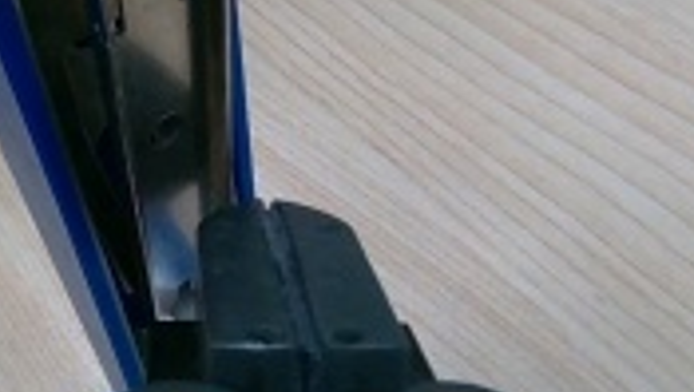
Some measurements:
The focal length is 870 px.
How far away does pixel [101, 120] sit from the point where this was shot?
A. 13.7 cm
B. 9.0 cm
B
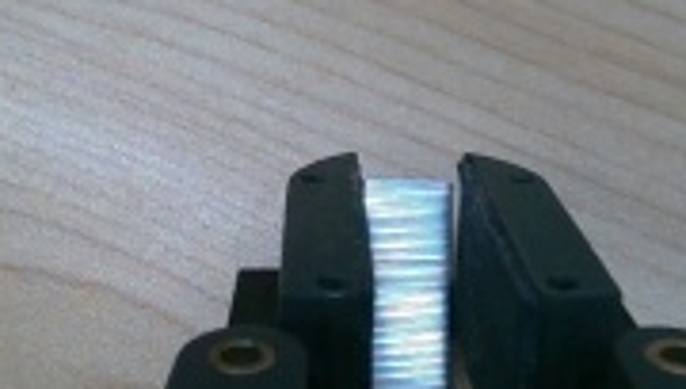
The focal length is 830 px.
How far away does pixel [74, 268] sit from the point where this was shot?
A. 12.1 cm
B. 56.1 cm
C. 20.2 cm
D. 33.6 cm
A
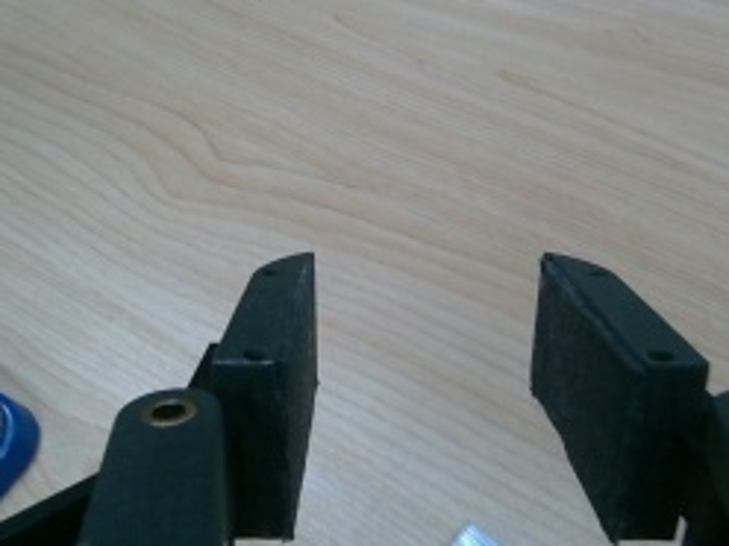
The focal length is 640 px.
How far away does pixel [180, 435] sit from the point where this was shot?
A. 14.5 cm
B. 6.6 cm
B
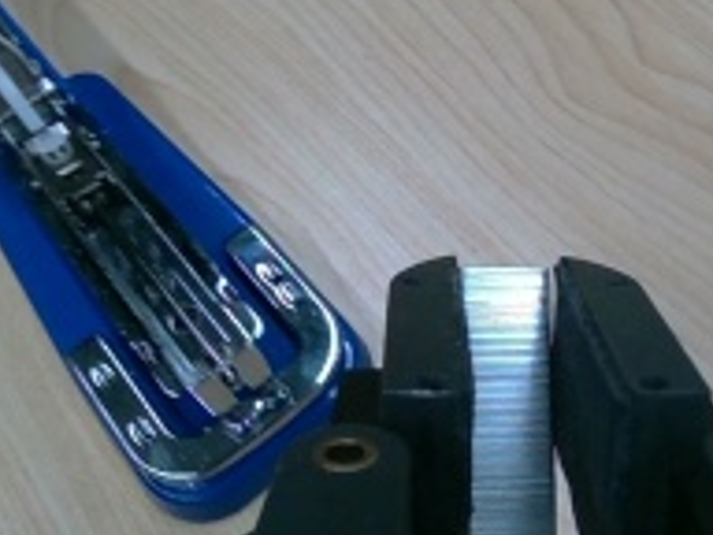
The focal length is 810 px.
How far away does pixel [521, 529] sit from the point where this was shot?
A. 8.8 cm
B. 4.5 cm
A
